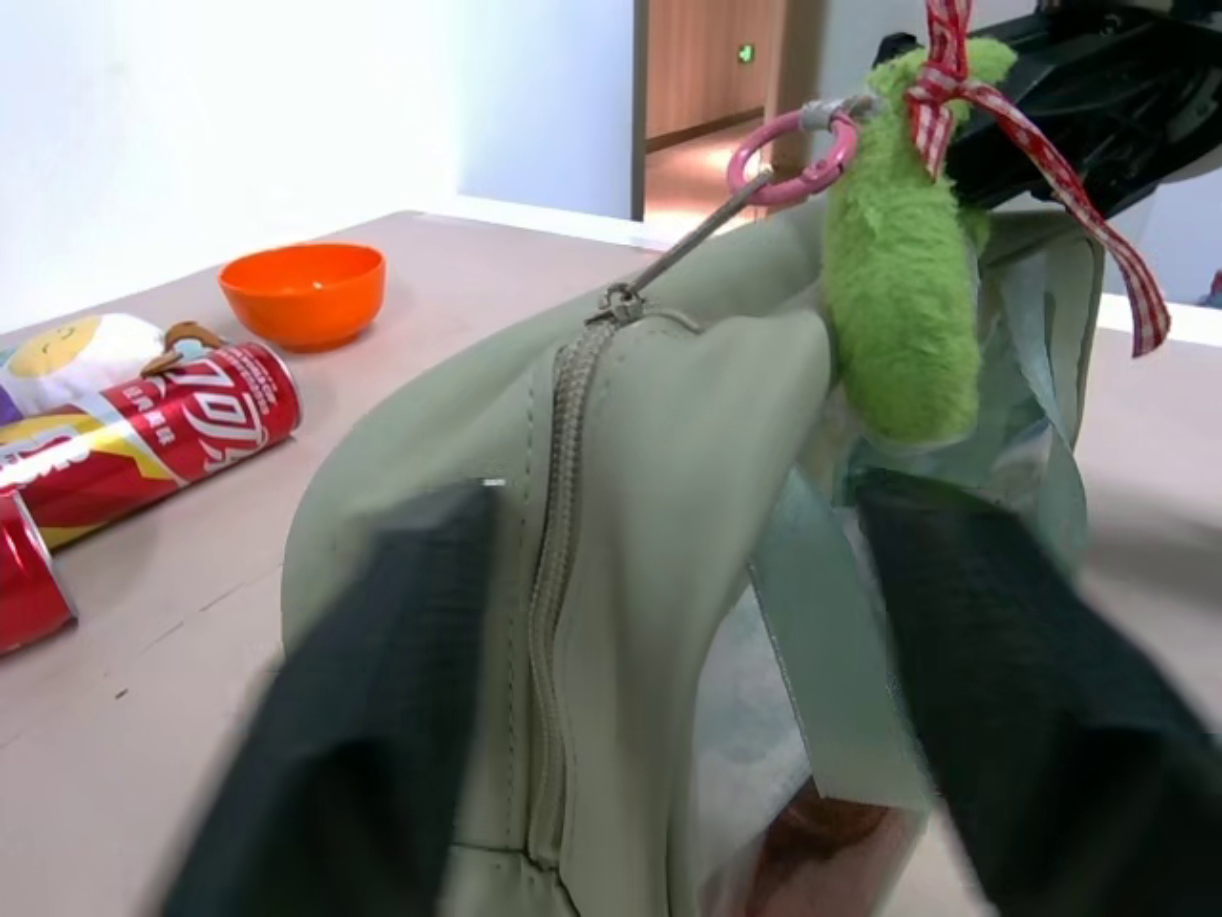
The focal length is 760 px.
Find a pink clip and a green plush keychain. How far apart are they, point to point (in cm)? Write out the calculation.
Pink clip: at (816, 176), depth ~ 10.8 cm
Green plush keychain: at (902, 247), depth ~ 10.4 cm
Difference in the image plane ~ 1.6 cm
Depth difference = 10.8 - 10.4 = 0.4 cm
Distance = sqrt(difference in the image plane**2 + depth difference**2) = sqrt(1.6**2 + 0.4**2) = 1.6 cm
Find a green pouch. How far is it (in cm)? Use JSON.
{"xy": [652, 447], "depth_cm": 9.6}
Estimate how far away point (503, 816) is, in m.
0.104
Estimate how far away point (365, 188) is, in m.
0.814
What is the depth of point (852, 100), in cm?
10.3
